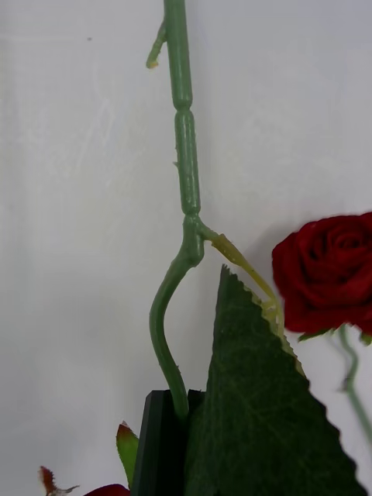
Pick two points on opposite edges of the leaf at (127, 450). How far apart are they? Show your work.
Real size: about 3.7 cm
Edge pixels: (127, 425), (127, 480)
Size in pixels = 480 - 425 = 55 px
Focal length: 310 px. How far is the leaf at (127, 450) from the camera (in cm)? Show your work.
Distance = focal length * real size / size in pixels = 310 * 3.7 / 55 = 20.9 cm
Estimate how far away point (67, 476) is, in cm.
19.2
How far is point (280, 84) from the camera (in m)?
0.202
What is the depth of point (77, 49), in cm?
16.7
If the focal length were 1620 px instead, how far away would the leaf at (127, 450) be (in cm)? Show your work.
Distance = focal length * real size / size in pixels = 1620 * 3.7 / 55 = 109.0 cm
